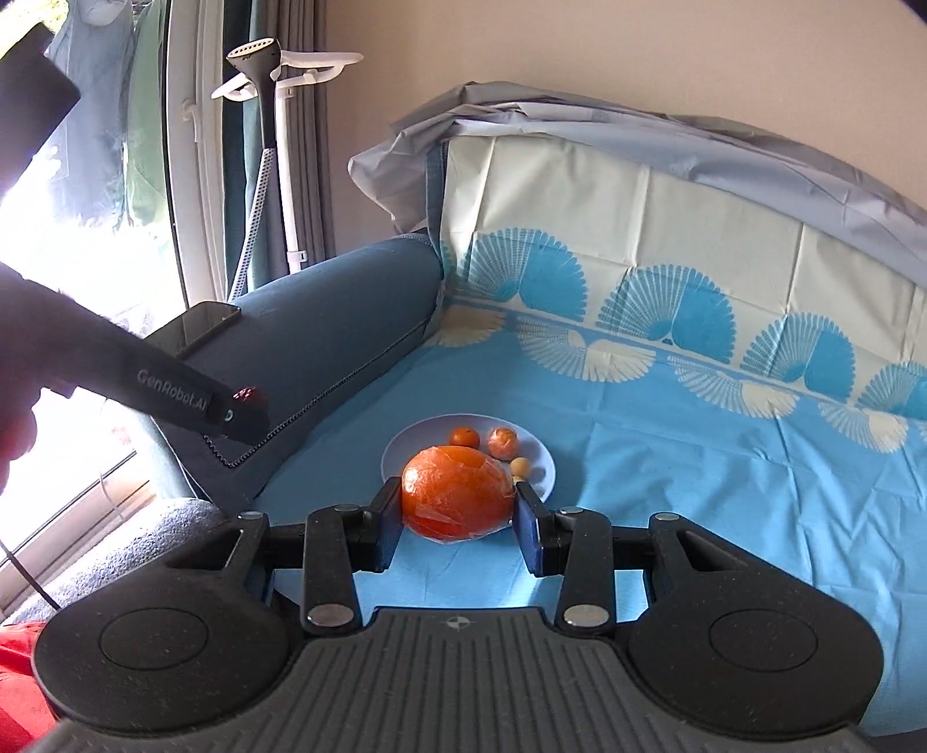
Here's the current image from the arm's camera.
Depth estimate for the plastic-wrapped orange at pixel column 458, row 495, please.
0.121 metres.

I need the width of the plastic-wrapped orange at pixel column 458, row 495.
0.034 metres.

